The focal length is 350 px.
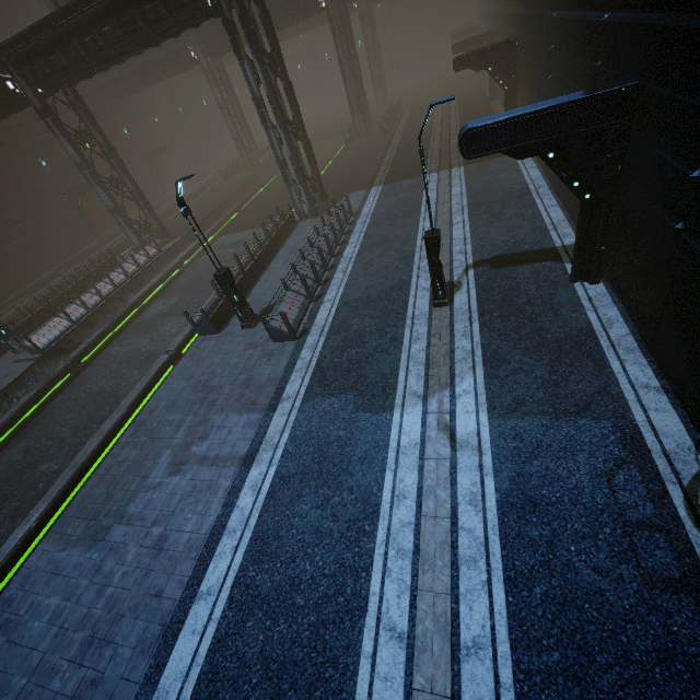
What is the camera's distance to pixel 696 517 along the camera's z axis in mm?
5684

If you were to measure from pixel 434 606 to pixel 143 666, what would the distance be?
5.38 meters

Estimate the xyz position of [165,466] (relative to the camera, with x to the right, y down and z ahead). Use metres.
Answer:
(-5.18, 3.27, 9.84)

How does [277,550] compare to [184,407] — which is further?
[184,407]

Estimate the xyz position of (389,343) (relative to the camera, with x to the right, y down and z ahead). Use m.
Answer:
(1.25, -0.19, 11.00)

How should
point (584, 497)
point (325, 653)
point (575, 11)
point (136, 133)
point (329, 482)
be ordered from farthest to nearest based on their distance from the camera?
point (136, 133) → point (575, 11) → point (329, 482) → point (584, 497) → point (325, 653)

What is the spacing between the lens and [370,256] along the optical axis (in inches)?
623

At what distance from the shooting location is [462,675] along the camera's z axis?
5129 mm

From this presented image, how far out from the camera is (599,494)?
631cm

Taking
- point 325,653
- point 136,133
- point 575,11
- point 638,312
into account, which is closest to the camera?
point 325,653

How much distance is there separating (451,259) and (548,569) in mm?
10728

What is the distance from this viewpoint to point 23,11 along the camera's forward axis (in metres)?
48.3

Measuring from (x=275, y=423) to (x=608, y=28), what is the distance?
13065 mm

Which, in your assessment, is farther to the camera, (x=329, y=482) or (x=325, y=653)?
(x=329, y=482)

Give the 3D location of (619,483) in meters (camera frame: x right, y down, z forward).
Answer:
(4.89, 2.43, 6.35)

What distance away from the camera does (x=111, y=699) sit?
611 centimetres

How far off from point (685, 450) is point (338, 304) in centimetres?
1038

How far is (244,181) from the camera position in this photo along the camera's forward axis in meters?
36.9

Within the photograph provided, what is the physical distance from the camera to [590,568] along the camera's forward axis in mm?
5594

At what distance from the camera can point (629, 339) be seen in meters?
8.59

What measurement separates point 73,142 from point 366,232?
1956 centimetres

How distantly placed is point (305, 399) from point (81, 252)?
117 feet

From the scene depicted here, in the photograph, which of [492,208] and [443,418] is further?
[492,208]
